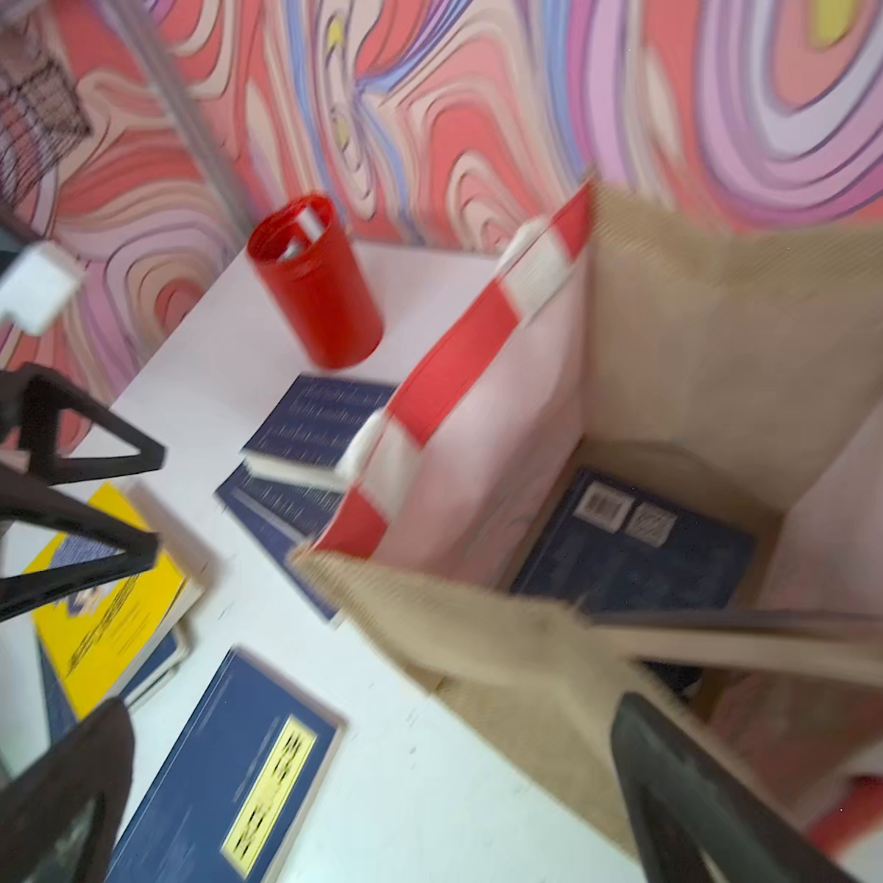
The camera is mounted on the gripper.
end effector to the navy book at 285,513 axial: 0.354 m
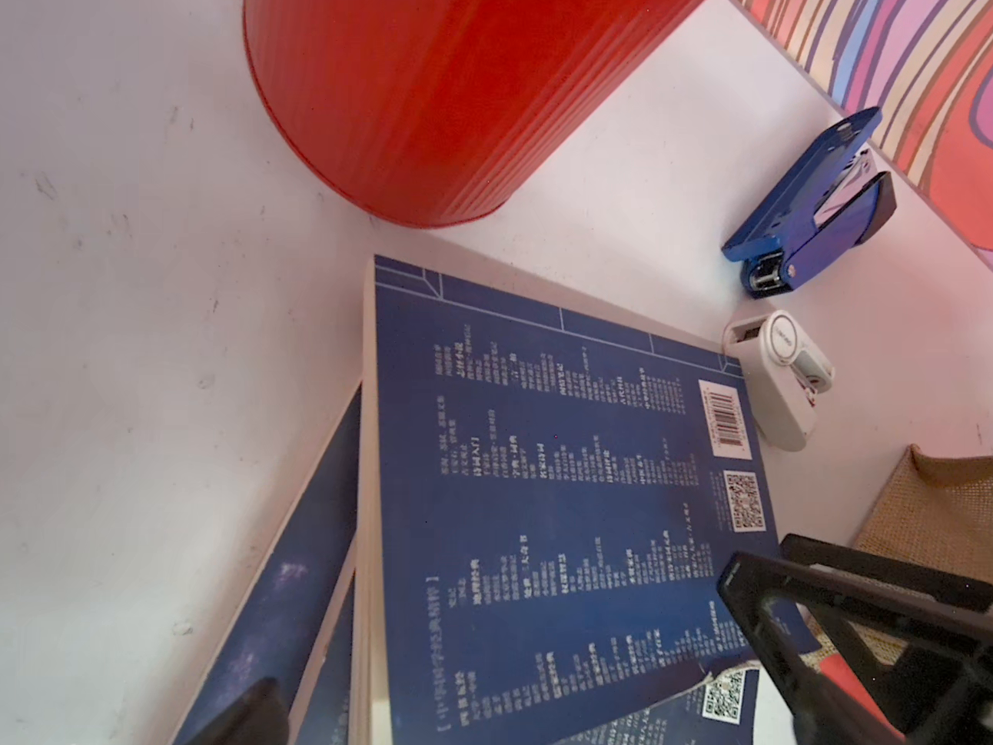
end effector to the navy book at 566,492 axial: 0.079 m
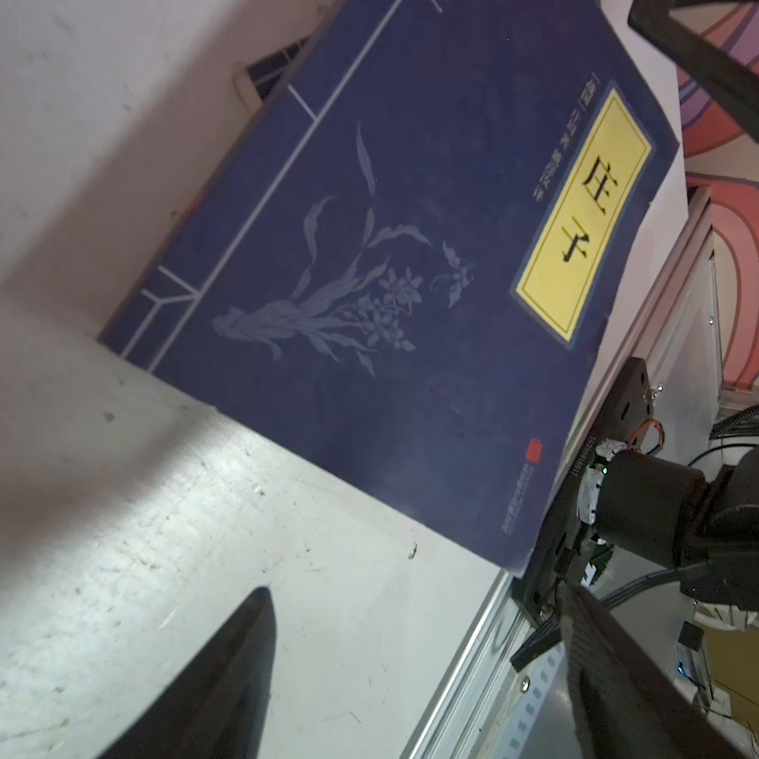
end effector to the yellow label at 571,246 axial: 0.114 m
